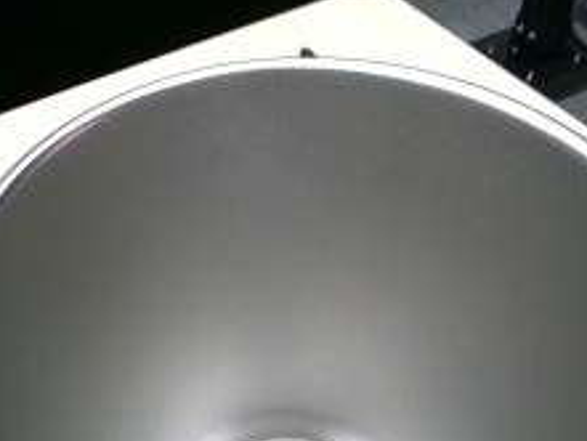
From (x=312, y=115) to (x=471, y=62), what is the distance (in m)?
0.40

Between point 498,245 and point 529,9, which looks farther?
point 529,9

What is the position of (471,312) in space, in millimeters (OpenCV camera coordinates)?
(27, 14, 94)

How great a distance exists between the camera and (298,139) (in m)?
0.09

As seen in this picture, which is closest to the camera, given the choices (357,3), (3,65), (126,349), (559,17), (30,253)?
(30,253)

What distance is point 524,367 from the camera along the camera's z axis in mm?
85

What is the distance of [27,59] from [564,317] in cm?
109.8

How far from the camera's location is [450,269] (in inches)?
3.74

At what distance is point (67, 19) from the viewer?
3.292ft

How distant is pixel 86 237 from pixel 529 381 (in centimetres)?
6.5

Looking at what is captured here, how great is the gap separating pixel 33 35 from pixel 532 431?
108.5cm

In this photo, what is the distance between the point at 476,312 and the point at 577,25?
1.83m

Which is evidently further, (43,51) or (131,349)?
(43,51)

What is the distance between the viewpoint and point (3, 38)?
0.95 metres

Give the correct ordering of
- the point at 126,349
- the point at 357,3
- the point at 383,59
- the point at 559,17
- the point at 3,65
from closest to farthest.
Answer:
the point at 126,349, the point at 383,59, the point at 357,3, the point at 3,65, the point at 559,17

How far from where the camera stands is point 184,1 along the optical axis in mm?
1138

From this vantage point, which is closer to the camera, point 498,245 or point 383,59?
point 498,245

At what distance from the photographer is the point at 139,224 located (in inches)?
3.43

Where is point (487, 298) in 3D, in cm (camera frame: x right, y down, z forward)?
(2.8, 1.2, 9.1)

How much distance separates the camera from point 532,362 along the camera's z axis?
0.273 feet

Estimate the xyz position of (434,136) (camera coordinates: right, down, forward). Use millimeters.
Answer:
(19, -12, 85)

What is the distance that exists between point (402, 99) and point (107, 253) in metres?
0.05

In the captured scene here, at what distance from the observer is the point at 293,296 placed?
0.372 ft
